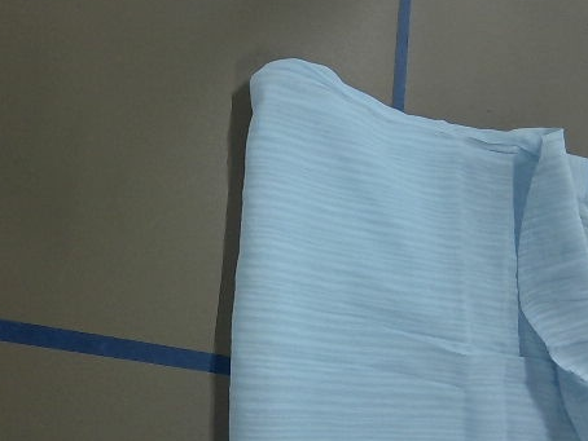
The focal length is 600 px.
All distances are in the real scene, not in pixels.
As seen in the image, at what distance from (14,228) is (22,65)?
0.288 feet

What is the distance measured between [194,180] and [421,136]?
16.8 centimetres

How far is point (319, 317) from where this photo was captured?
34.6cm

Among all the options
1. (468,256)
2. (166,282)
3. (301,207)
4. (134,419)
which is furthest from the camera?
(468,256)

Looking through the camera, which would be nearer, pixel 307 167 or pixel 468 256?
pixel 307 167

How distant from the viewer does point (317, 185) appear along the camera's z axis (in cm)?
36.6

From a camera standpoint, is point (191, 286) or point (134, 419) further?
point (191, 286)

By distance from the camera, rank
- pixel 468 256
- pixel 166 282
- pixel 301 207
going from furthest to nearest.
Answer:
pixel 468 256
pixel 301 207
pixel 166 282

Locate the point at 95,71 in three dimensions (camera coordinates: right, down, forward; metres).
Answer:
(-0.110, -0.082, 0.323)

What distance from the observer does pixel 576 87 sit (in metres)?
0.50

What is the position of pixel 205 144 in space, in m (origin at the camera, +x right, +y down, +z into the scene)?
(-0.051, -0.044, 0.344)

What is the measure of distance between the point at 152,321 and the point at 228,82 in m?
0.15

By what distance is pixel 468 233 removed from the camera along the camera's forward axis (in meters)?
0.41

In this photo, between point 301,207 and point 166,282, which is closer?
point 166,282

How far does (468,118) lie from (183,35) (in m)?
0.21

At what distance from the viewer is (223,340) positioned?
12.81 inches

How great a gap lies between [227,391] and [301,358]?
44mm

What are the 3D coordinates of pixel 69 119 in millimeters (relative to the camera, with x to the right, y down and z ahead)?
(-120, -54, 312)

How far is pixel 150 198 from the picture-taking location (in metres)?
0.32

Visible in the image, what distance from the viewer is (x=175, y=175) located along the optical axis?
33.2 centimetres

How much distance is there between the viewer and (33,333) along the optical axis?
0.28 m

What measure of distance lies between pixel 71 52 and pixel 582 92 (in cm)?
39.4

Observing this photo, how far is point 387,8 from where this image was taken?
42.5cm
